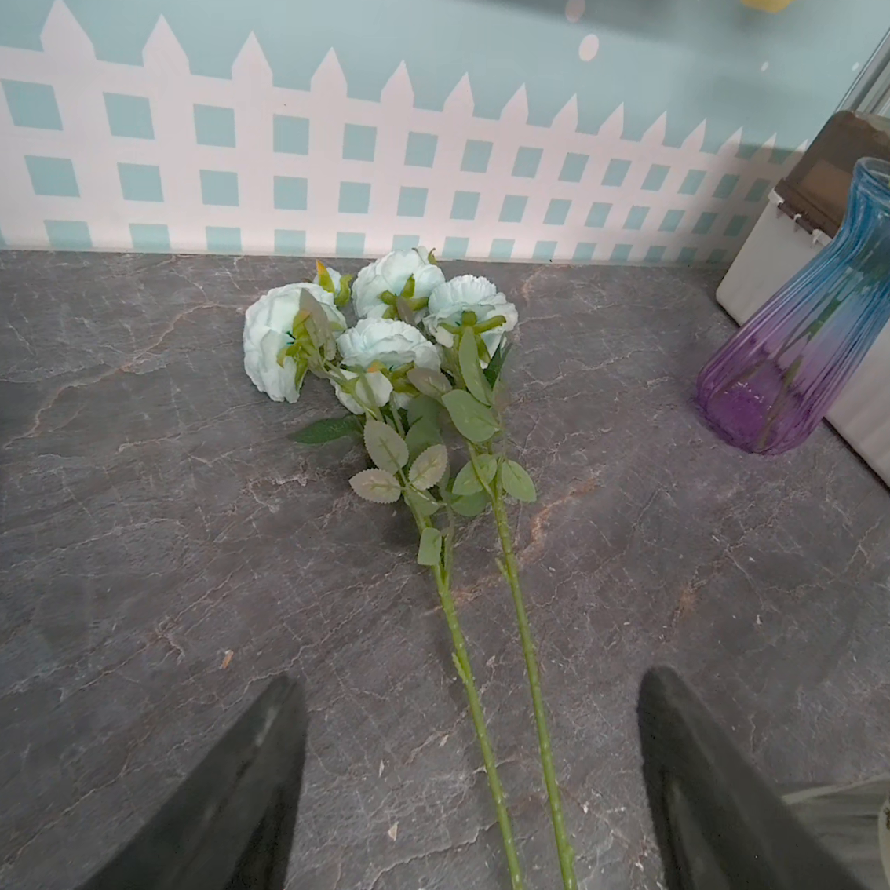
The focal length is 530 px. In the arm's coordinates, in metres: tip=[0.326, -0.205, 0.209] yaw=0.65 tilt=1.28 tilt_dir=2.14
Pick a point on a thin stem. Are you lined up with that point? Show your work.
Thin stem: pixel (501, 521)
Where the gripper would land if it went straight down: (358, 867)
Error right in the picture ≈ 0.061 m
Error up in the picture ≈ 0.151 m
Picture right, in the arm's axes = (cos(yaw), sin(yaw)) = (cos(0.65), sin(0.65)) = (0.796, 0.605)
Picture up, in the arm's axes = (-sin(yaw), cos(yaw)) = (-0.605, 0.796)
Move = error right × picture right + error up × picture up = 0.061 × (0.796, 0.605) + 0.151 × (-0.605, 0.796) = (-0.043, 0.157) m
Target = tip + move = (0.326, -0.205) + (-0.043, 0.157) = (0.283, -0.048) m
Distance to move = √((-0.043)² + 0.157²) = 0.163 m
Lined up (within 0.02 m)? 0.163 ≥ 0.02, so no
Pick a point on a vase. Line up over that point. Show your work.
Vase: pixel (773, 377)
Where the gripper would land if it went straight down: (358, 867)
Error right in the picture ≈ 0.297 m
Error up in the picture ≈ 0.300 m
Picture right, in the arm's axes = (cos(yaw), sin(yaw)) = (cos(0.65), sin(0.65)) = (0.796, 0.605)
Picture up, in the arm's axes = (-sin(yaw), cos(yaw)) = (-0.605, 0.796)
Move = error right × picture right + error up × picture up = 0.297 × (0.796, 0.605) + 0.300 × (-0.605, 0.796) = (0.055, 0.418) m
Target = tip + move = (0.326, -0.205) + (0.055, 0.418) = (0.381, 0.213) m
Distance to move = √(0.055² + 0.418²) = 0.422 m
Lined up already (within 0.02 m)? 0.422 ≥ 0.02, so no
